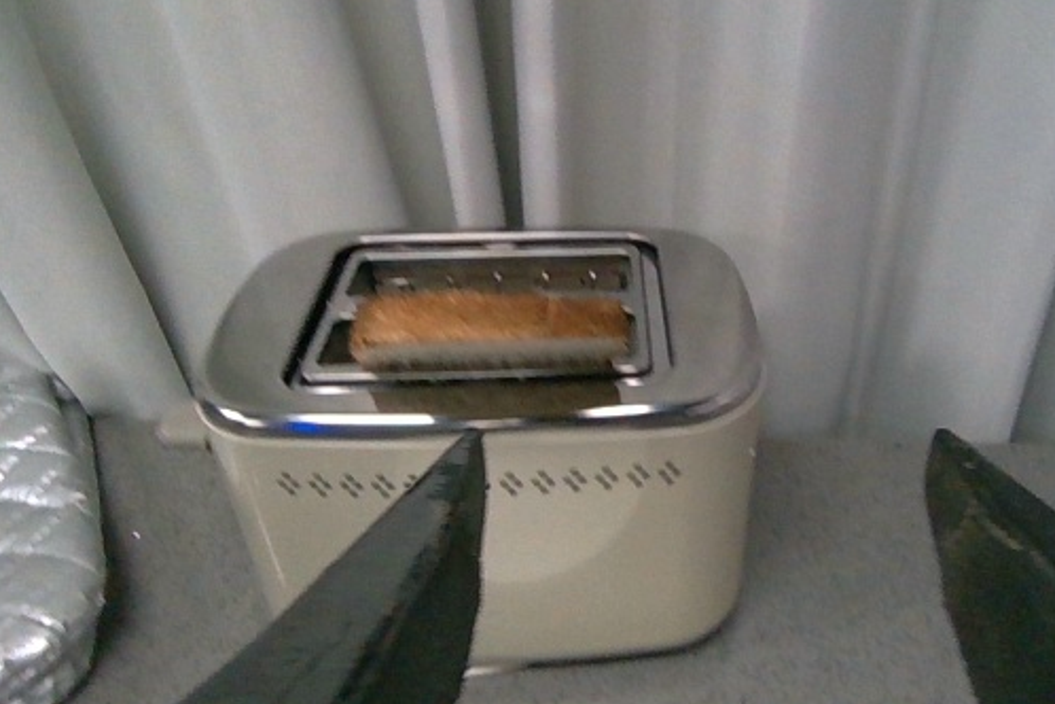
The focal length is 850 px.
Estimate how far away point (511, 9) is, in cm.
48.8
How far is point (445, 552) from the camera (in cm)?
8.0
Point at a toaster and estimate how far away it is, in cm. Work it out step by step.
Location: (617, 459)
Edges: (212, 448), (755, 448)
Span in the image = 755 - 212 = 543 px
True span ~ 23.2 cm
Depth = focal length * true span / span in the image = 850 * 23.2 / 543 = 36.3 cm
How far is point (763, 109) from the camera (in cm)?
48.6
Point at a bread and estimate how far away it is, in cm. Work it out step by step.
Location: (458, 327)
Edges: (352, 330), (627, 326)
Span in the image = sqrt((627 - 352)**2 + (330 - 326)**2) = 275 px
True span ~ 10.2 cm
Depth = focal length * true span / span in the image = 850 * 10.2 / 275 = 31.5 cm
